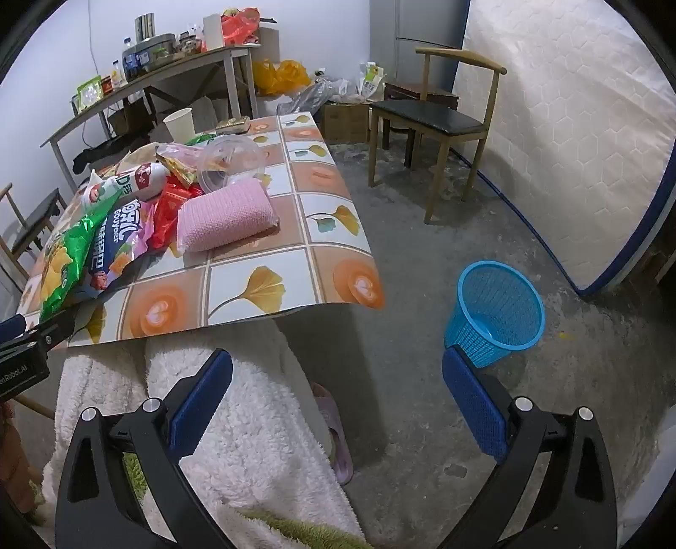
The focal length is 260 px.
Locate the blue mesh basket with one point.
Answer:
(494, 313)

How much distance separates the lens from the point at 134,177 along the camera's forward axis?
0.959 ft

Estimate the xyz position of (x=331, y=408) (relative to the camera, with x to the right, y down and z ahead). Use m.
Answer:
(-0.010, 0.307, 0.564)

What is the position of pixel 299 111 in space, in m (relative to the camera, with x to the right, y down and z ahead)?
(-0.194, -0.914, 1.199)

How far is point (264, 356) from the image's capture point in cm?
24.1

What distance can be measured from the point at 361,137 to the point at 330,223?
5.019 ft

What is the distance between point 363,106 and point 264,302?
62.50 inches

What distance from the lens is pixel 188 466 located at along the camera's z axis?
13.9cm

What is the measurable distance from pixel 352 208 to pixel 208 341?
23.3 cm

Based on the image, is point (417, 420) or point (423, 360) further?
point (423, 360)

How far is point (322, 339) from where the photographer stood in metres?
0.711

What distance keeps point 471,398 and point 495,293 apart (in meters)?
0.695

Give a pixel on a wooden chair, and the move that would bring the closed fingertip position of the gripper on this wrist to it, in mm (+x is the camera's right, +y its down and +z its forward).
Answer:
(435, 114), offset (389, -674, 678)

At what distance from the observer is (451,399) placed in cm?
58.2

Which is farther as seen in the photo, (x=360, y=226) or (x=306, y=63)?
(x=306, y=63)

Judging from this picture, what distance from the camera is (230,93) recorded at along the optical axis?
787 mm

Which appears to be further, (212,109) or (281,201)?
(212,109)

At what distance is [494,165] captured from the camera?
1161mm

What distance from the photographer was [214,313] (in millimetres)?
200
